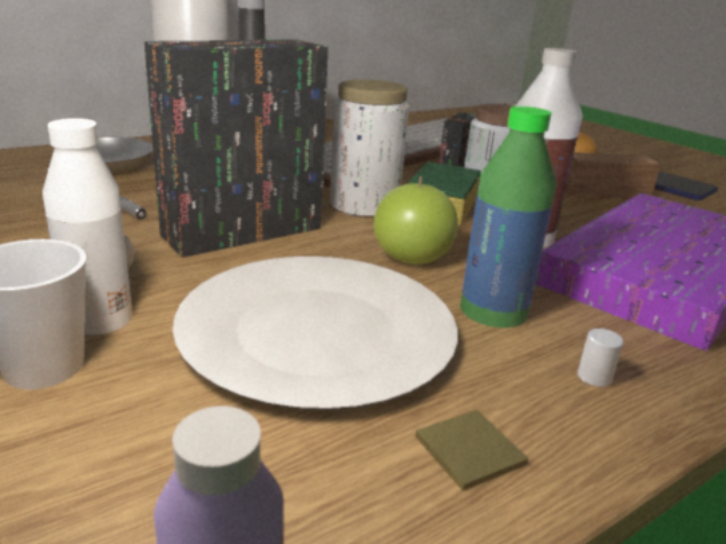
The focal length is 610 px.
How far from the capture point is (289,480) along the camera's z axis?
1.120 ft

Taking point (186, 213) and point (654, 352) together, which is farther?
point (186, 213)

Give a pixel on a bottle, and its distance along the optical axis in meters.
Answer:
(510,223), 0.465 meters

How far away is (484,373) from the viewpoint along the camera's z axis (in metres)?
0.447

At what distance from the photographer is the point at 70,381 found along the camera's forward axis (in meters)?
0.403

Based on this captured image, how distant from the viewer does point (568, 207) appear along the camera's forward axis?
2.570 ft

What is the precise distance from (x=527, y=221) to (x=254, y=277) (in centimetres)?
23.4

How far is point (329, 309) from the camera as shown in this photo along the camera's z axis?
50.5cm

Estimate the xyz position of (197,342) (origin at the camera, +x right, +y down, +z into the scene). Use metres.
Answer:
(-0.119, 0.051, 0.432)

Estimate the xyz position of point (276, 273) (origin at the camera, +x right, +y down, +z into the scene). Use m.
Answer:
(-0.078, 0.001, 0.540)

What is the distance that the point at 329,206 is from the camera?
2.397 ft

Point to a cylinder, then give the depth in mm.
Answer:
(600, 357), 431 mm

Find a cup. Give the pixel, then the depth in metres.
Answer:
(32, 314), 0.363 metres

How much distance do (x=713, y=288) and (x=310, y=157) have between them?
385 mm

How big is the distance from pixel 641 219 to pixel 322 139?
351 millimetres

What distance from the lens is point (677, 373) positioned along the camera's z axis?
0.465 m

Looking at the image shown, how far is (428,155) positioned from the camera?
0.930 m

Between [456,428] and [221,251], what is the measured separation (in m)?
0.315

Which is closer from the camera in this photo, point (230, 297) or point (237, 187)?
point (230, 297)

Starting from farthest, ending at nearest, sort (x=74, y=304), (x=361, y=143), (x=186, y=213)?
(x=361, y=143) > (x=186, y=213) > (x=74, y=304)
